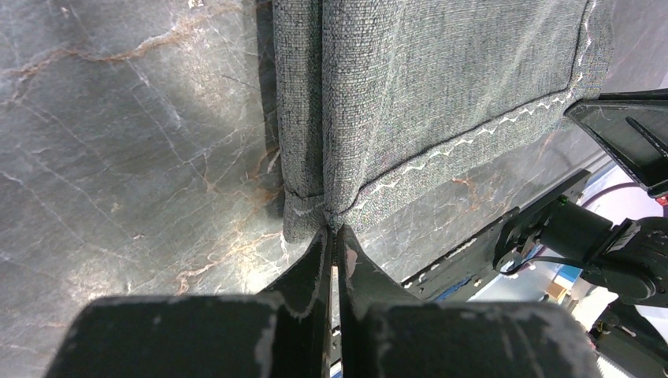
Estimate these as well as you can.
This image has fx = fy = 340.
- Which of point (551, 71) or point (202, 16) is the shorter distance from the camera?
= point (202, 16)
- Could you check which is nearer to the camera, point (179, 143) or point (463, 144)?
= point (179, 143)
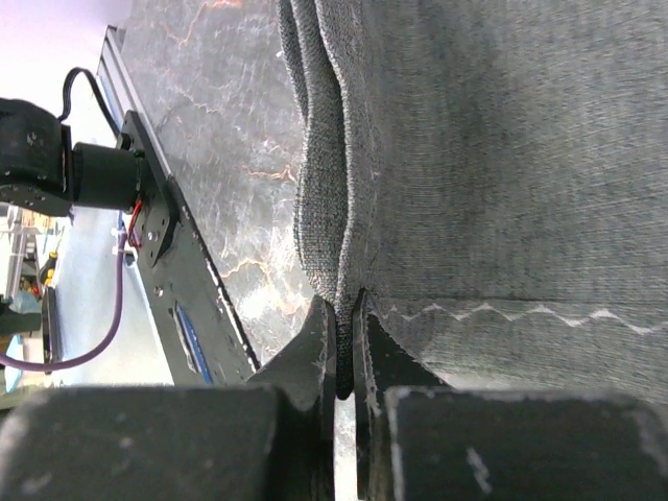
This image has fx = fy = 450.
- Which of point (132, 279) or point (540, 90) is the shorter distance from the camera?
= point (540, 90)
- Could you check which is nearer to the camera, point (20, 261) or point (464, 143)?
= point (464, 143)
